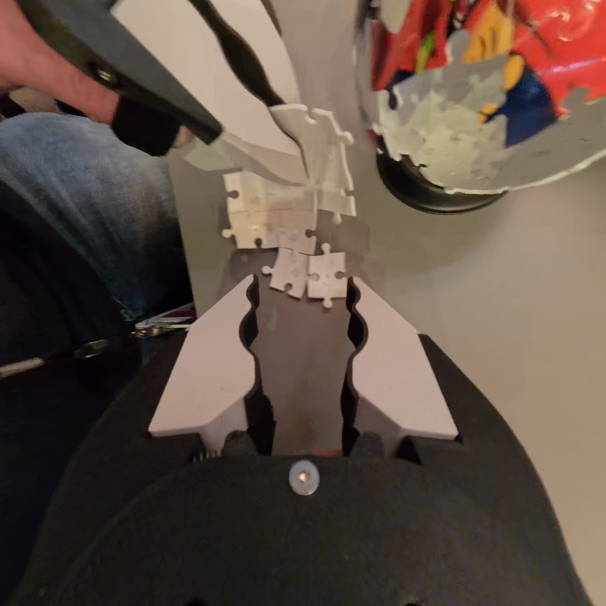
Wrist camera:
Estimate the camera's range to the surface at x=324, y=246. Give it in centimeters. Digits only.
17
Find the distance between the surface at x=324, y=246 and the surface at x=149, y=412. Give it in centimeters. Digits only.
14
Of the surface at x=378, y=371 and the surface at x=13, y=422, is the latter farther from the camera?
yes
